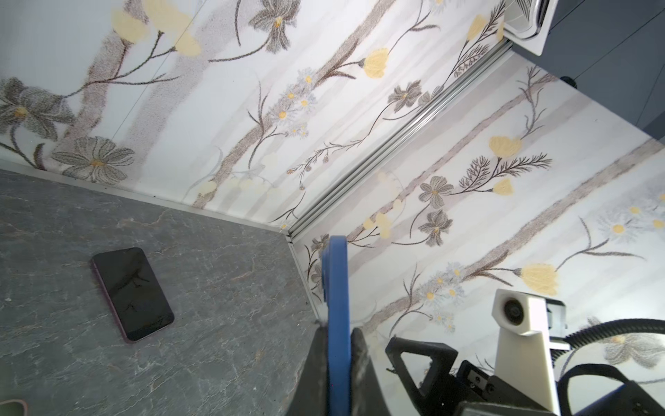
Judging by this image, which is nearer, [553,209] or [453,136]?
[553,209]

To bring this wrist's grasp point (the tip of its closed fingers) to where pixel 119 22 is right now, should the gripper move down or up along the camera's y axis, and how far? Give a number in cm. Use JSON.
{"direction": "up", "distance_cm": 29.6}

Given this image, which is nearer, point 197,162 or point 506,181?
point 197,162

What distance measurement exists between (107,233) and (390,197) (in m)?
0.708

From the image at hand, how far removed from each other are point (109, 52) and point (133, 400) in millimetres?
467

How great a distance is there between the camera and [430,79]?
2.348 feet

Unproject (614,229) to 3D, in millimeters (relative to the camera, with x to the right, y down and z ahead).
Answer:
(634, 52, 534)

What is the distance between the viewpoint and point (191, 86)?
0.432 meters

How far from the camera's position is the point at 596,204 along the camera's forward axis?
557mm

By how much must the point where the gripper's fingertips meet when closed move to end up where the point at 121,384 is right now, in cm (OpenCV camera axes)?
(-29.3, 17.3, 21.7)

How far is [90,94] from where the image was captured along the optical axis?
372 millimetres

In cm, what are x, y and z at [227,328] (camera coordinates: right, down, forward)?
(-23.0, 23.5, 47.4)

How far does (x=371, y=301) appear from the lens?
75.5cm

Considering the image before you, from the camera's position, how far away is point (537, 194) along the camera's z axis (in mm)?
615

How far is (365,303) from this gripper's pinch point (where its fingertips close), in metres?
0.717

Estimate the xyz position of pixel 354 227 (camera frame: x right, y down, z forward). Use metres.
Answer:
(0.053, 0.076, 0.840)

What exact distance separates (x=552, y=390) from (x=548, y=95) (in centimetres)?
77.4

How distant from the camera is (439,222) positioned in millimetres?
712

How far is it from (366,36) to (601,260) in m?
0.723

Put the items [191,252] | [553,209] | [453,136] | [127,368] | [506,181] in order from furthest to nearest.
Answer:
[453,136] → [506,181] → [553,209] → [191,252] → [127,368]

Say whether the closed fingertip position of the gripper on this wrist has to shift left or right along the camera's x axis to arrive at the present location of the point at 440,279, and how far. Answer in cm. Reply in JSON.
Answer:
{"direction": "right", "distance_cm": 29.3}

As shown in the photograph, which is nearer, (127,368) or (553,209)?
(127,368)

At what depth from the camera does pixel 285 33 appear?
44.5 centimetres

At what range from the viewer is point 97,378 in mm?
298

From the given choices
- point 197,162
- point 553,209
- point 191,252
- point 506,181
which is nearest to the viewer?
point 191,252

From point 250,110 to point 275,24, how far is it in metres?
0.168

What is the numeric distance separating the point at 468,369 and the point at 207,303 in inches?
18.40
